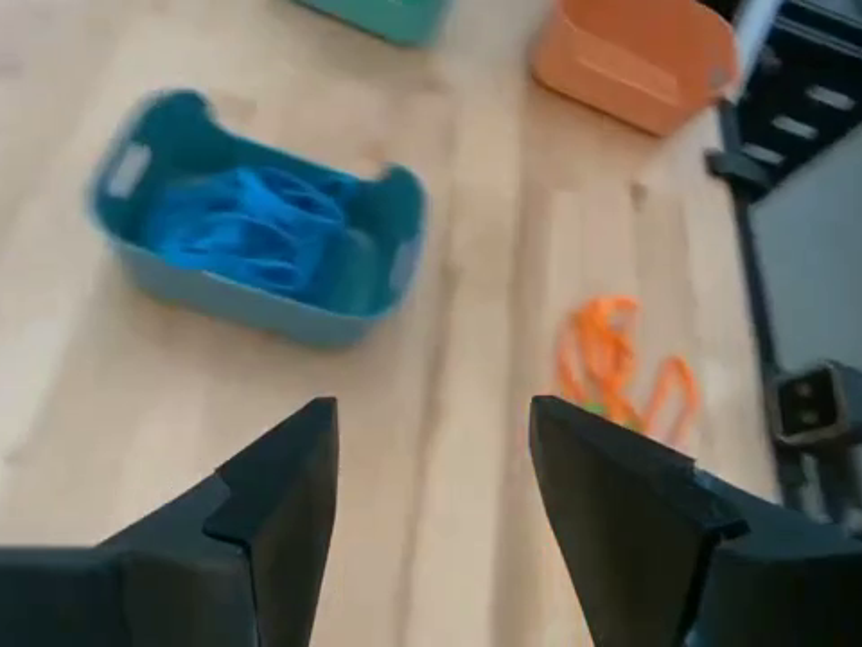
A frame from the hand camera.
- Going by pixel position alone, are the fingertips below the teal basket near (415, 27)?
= yes
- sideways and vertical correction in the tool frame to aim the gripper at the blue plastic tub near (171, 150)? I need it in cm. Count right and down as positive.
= (-12.5, -3.9)
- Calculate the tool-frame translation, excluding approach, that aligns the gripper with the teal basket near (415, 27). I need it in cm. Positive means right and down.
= (1.6, -11.9)
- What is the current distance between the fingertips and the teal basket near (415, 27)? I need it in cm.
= 40.1
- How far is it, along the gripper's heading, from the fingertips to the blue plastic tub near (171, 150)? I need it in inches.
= 9.3
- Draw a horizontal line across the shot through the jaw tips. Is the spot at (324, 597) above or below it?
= below
